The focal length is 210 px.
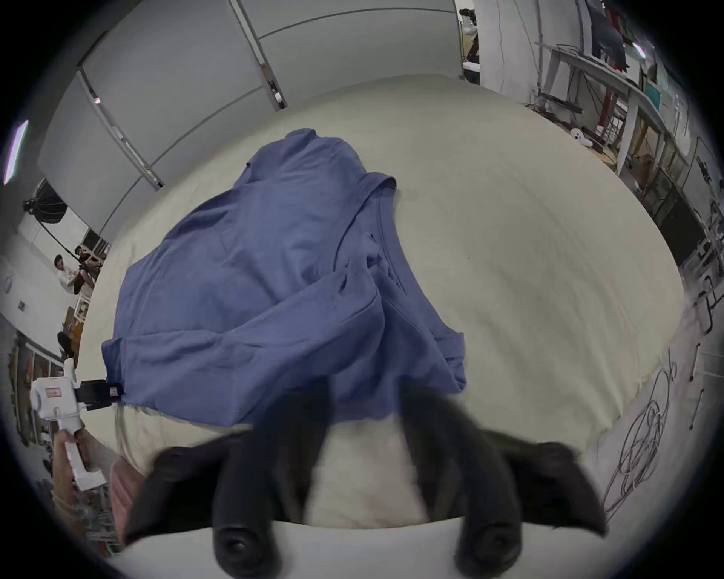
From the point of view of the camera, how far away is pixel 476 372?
0.452 feet

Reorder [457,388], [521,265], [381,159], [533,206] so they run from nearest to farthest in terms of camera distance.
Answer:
[457,388] < [521,265] < [533,206] < [381,159]

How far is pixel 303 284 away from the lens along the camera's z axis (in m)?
0.192

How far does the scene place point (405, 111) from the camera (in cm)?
35.1

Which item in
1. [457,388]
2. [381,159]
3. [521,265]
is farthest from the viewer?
[381,159]

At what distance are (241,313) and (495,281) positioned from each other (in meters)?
0.246

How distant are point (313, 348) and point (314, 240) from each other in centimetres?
12.3

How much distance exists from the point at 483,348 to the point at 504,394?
40 millimetres

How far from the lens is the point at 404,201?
0.224 meters

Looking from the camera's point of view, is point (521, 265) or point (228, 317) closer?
point (521, 265)

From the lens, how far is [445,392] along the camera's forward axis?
13.3 cm

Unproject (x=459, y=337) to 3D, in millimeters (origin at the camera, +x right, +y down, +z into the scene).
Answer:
(74, 36, 149)

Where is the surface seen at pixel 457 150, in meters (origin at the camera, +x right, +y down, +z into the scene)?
(0.141, -0.206, 0.253)

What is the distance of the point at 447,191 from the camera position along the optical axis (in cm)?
21.9

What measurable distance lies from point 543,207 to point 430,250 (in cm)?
16.5

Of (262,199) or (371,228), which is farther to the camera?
(262,199)

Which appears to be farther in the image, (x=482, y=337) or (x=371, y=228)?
(x=371, y=228)

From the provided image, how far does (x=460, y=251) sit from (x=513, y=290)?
6.0 cm

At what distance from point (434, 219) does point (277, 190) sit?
0.219 m

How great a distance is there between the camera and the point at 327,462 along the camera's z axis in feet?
0.431

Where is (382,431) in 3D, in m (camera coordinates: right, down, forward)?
(0.016, 0.104, 0.135)

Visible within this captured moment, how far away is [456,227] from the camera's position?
195 millimetres

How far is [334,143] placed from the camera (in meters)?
0.288
